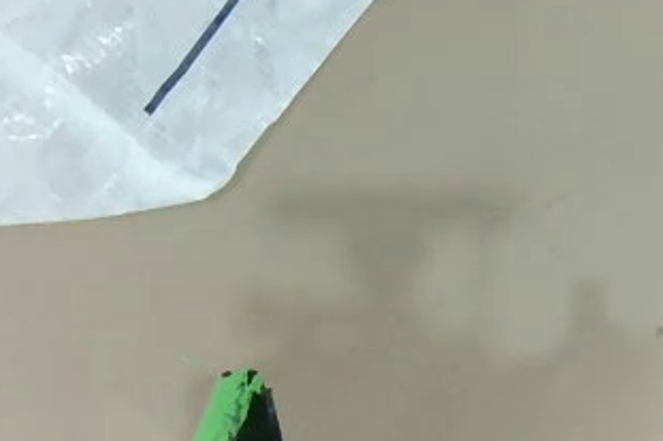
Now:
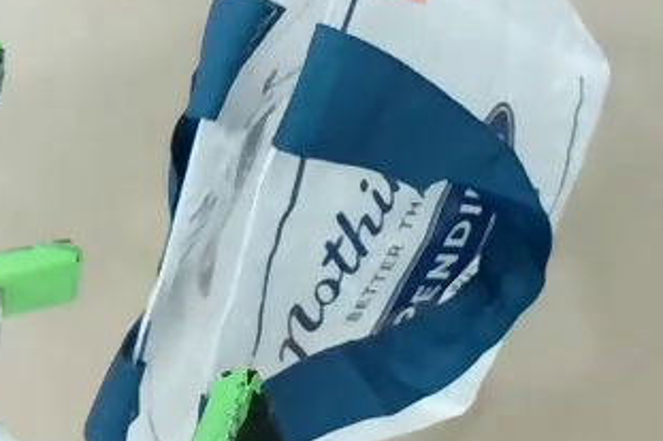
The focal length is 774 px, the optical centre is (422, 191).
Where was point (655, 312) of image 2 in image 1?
[649, 53]
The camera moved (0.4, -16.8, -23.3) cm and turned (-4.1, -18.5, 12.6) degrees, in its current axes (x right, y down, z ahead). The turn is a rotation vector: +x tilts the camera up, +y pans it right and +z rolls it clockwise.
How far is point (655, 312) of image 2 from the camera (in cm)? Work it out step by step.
Same point in image 1: (649, 53)
Lens distortion: too large to triangulate
Depth ≈ 46.0 cm
